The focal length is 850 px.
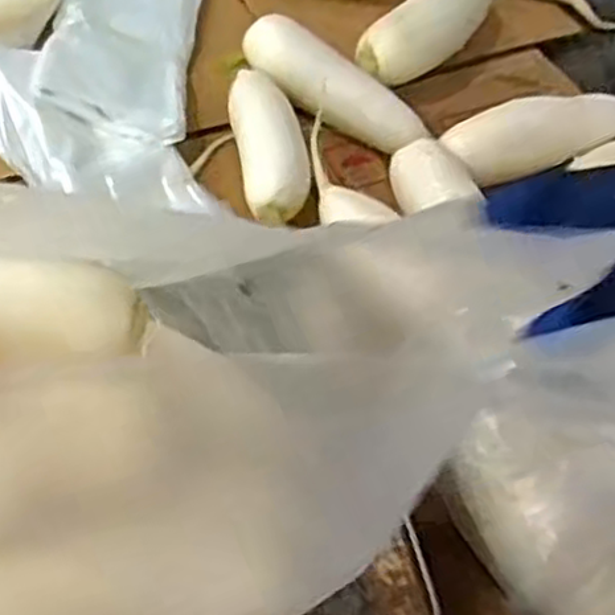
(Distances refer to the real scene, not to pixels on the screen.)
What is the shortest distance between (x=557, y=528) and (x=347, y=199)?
11.85 inches

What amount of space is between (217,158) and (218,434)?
0.415 meters

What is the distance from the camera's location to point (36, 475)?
30.2cm

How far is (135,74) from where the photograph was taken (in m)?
0.693

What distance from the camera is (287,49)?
2.322 ft

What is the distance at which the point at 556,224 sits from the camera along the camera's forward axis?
312 millimetres

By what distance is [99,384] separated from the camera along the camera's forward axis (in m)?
0.319

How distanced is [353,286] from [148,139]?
1.173ft

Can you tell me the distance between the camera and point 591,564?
1.488 ft

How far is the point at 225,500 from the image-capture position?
323mm

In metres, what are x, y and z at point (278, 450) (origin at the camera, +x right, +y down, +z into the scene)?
(-0.013, 0.055, 0.329)

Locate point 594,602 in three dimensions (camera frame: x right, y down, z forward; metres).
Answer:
(0.137, 0.148, 0.455)

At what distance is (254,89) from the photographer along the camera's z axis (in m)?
0.701

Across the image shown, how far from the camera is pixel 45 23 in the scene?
706 mm

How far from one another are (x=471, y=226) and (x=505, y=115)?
432 mm

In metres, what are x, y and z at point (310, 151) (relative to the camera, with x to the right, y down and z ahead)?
(-0.003, -0.120, 0.681)
